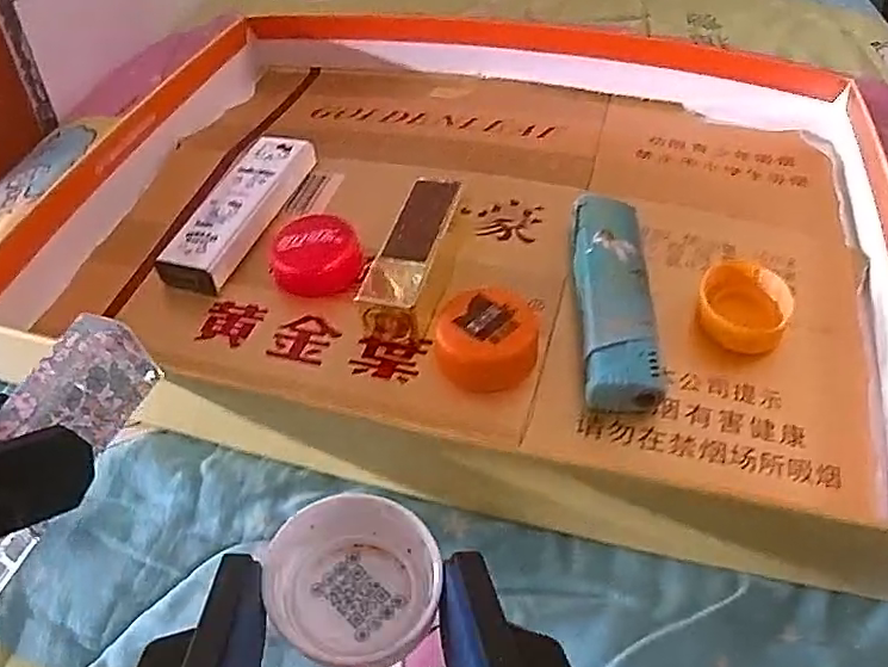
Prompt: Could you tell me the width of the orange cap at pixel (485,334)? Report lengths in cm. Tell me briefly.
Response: Close to 3.0 centimeters.

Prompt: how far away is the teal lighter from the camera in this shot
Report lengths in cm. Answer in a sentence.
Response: The camera is 20.9 centimeters from the teal lighter.

